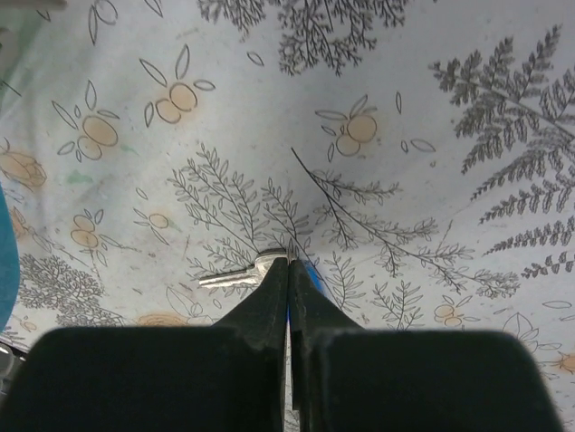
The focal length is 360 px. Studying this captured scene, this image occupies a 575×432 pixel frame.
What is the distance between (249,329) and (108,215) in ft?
0.359

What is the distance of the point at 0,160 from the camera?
0.469 ft

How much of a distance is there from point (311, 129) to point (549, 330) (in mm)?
156

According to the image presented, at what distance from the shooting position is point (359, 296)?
170mm

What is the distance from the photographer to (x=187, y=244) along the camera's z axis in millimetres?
161

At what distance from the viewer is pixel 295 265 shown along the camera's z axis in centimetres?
12.9

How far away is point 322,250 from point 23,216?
0.137 m

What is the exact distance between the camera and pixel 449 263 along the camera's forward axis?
0.151 meters

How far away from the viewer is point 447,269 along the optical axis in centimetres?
15.3

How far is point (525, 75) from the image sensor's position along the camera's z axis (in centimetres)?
10.3

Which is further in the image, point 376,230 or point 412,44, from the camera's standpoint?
point 376,230

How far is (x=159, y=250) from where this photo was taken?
0.165 metres

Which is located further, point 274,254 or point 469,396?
point 274,254

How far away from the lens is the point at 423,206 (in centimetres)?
13.5

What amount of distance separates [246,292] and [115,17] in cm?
12.5

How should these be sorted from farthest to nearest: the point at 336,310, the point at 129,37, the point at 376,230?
the point at 376,230, the point at 129,37, the point at 336,310

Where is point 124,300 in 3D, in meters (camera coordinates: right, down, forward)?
(-0.089, 0.046, 0.192)

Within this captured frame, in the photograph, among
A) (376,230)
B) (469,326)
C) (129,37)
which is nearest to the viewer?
(129,37)

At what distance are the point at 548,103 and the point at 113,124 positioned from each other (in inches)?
5.67

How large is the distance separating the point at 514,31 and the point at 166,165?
120 millimetres

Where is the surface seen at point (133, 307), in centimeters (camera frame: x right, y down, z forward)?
(-8.5, 5.1, 19.5)

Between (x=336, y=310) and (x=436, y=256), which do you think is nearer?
(x=336, y=310)

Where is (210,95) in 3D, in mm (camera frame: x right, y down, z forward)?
(-25, -40, 117)
